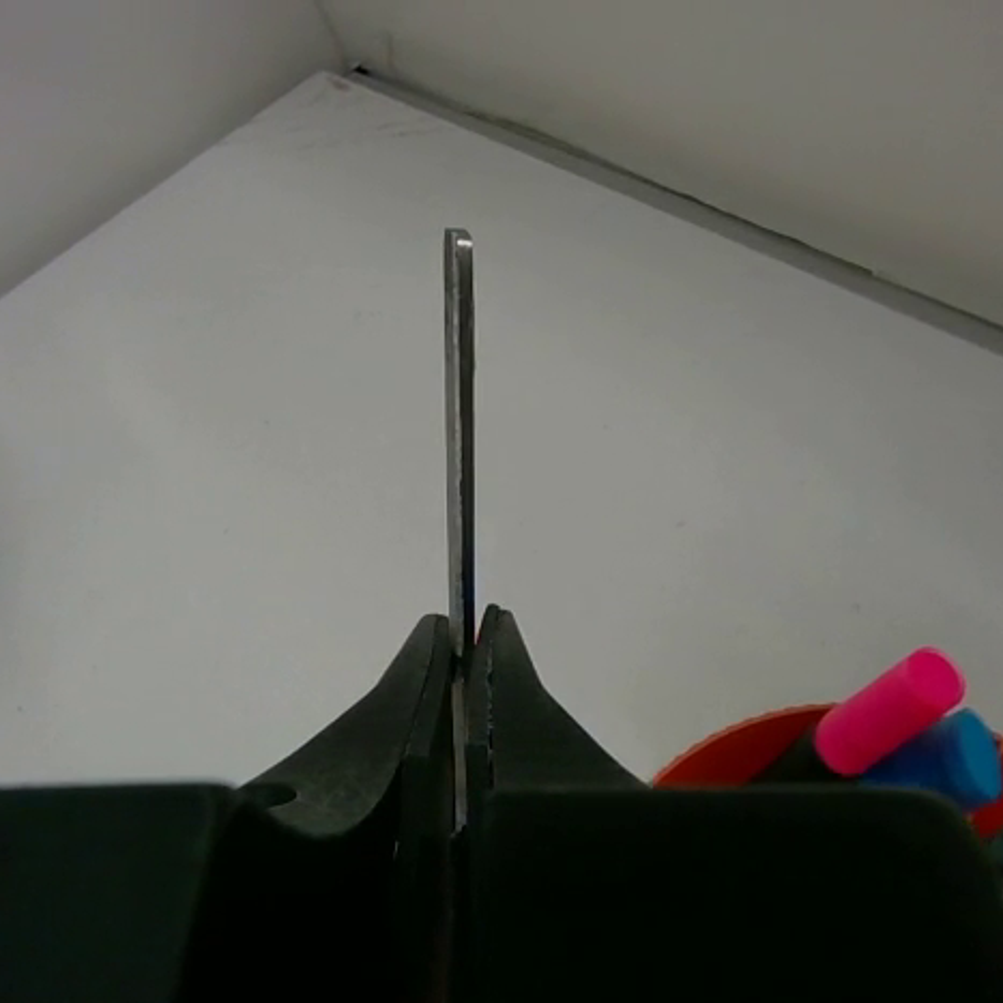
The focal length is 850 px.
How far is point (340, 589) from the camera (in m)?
0.44
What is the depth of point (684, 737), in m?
0.34
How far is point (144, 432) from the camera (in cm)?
57.3
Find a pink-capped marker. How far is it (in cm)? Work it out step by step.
Position in the image: (892, 709)
Edge pixels: (841, 703), (881, 759)
Size in the image = sqrt((881 - 841)**2 + (759 - 703)**2) = 69 px
Actual size ~ 1.6 cm
Distance = focal length * actual size / size in the image = 850 * 1.6 / 69 = 19.7 cm
